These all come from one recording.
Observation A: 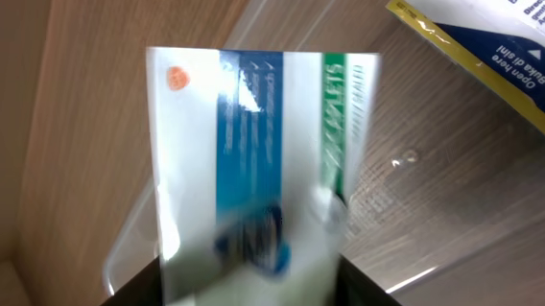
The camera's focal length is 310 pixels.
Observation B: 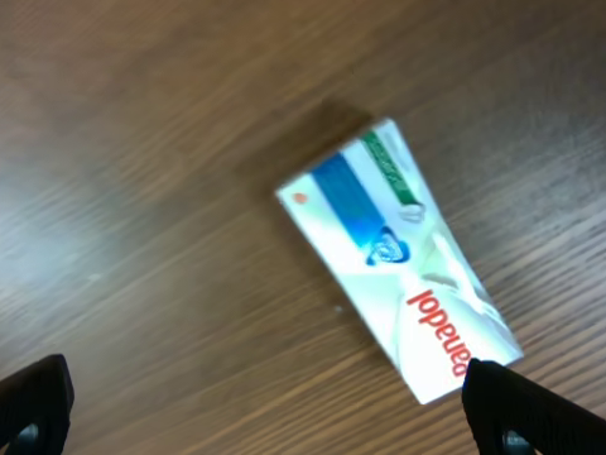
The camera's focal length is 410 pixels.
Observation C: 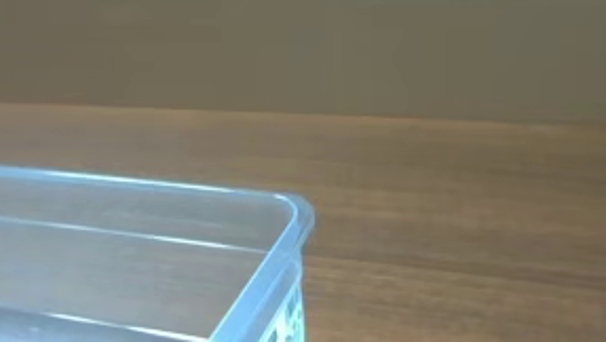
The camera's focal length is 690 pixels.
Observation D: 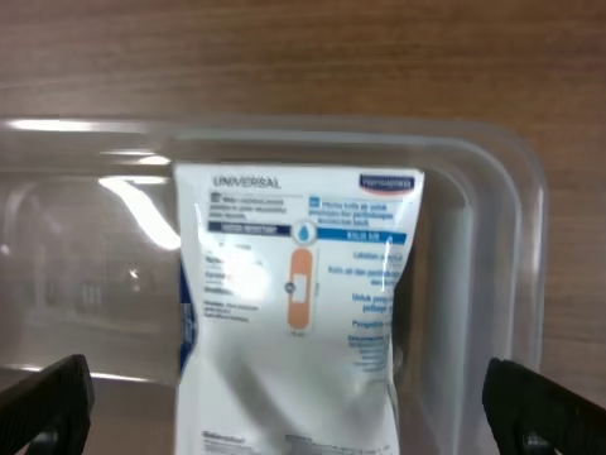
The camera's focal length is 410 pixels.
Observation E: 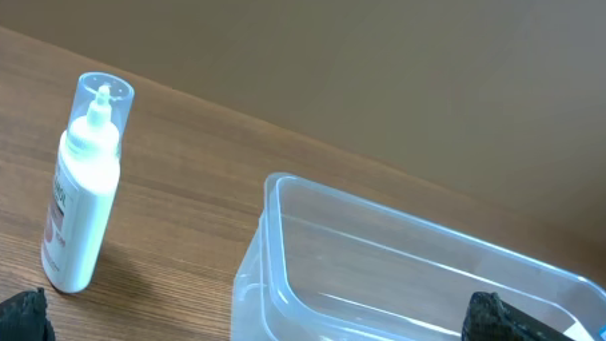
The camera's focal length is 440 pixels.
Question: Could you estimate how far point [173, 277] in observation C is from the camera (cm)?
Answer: 37.8 centimeters

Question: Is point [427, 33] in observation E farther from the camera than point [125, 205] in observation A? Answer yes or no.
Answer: Yes

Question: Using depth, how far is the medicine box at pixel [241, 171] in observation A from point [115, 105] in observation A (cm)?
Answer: 30.0 centimeters

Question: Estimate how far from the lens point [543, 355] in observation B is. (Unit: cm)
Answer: 21.0 centimeters

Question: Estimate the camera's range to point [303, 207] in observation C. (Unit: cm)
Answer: 31.5 centimeters

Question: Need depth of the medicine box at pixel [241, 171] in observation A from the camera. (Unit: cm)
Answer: 6.9 centimeters

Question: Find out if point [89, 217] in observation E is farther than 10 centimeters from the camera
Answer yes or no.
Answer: Yes

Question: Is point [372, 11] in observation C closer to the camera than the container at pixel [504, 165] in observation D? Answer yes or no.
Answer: No

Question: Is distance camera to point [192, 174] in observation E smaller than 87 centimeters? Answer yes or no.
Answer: Yes

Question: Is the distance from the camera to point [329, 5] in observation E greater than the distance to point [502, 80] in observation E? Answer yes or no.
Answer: No

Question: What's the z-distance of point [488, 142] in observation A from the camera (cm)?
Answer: 15.2 centimeters

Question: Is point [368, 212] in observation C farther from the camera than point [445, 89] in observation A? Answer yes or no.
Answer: Yes

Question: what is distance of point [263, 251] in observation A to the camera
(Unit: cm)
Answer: 7.2 centimeters

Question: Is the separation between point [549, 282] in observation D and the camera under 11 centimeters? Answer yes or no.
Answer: No

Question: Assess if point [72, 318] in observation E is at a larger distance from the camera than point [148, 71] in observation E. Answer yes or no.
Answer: No

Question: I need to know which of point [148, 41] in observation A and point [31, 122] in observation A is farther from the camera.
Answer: Point [31, 122] in observation A

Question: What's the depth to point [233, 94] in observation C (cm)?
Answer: 69.7 centimeters

